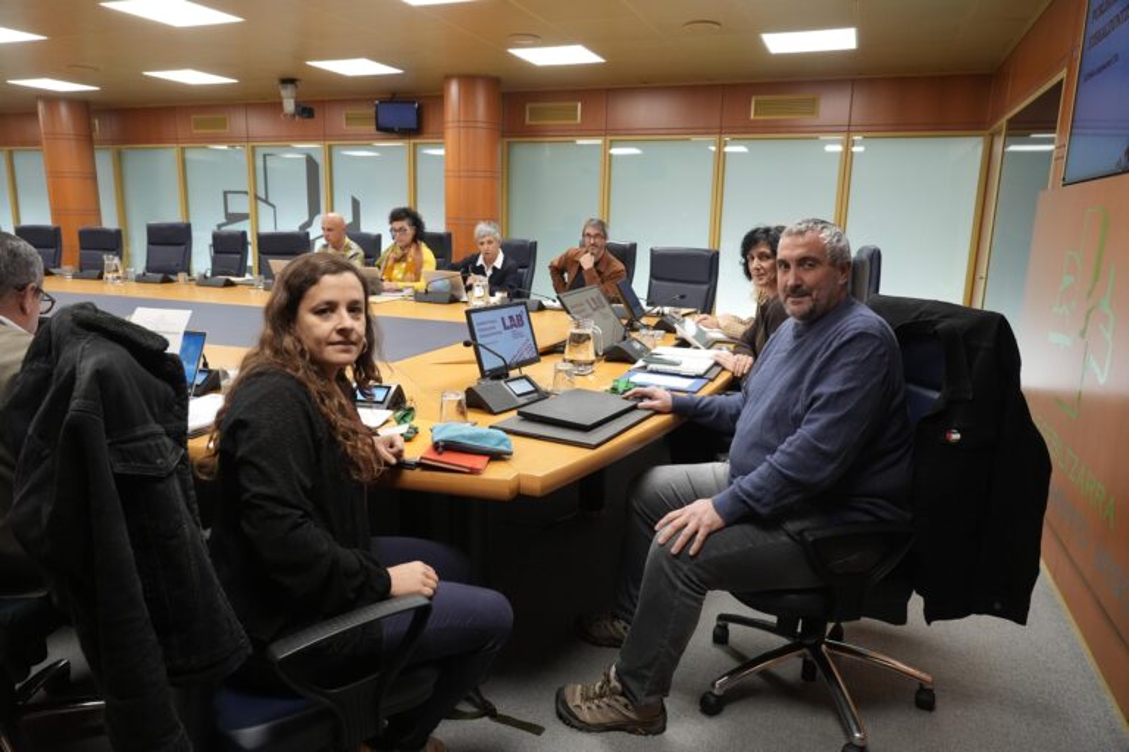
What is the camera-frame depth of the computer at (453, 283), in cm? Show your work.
Edges: (425, 285), (465, 285)
True size across the view ≈ 30.5 cm
Size in the image = 465 - 425 = 40 px
Focal length ≈ 750 px
Depth = focal length × true size / size in the image = 750 × 30.5 / 40 = 571.9 cm
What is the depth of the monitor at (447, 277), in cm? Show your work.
Edges: (425, 285), (464, 285)
True size across the view ≈ 29.8 cm
Size in the image = 464 - 425 = 39 px
Depth = focal length × true size / size in the image = 750 × 29.8 / 39 = 573.1 cm
